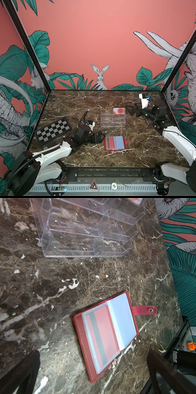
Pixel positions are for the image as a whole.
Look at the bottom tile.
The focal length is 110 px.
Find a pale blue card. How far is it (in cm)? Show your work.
Pixel: (121, 320)
Edge pixels: (116, 297), (129, 343)
Size in the image = sqrt((129 - 116)^2 + (343 - 297)^2) = 48 px
Physical size: about 9.6 cm
Depth = focal length * physical size / size in the image = 110 * 9.6 / 48 = 22.0 cm
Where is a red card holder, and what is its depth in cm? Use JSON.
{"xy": [80, 330], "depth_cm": 16.7}
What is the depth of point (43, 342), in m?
0.141
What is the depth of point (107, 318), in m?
0.203
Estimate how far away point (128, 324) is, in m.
0.243
